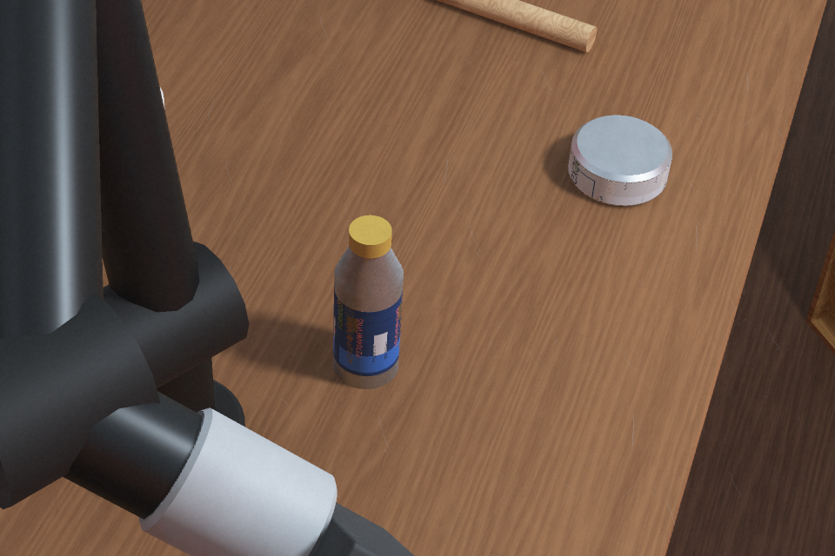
Prompt: is the can at (619, 160) more distant from the lens than the point at (350, 309)
Response: yes

Prompt: Which one is deeper in the image, the bottle at (367, 306) or the point at (501, 18)?
Response: the point at (501, 18)

Prompt: Looking at this photo, what's the depth of the point at (325, 238), in feet? No need to be exact.
Response: 4 ft

Prompt: Does the point at (584, 162) lie beyond 2.3 ft of the camera?
Response: yes

Prompt: Estimate how far the bottle at (367, 306) lies from the can at (619, 160) in the physical scene. (Unit: feet) No need to be exact.
Response: 1 ft

Prompt: How distant is the point at (501, 18) from the point at (325, 238), in feet? No need to be exact.
Response: 1 ft

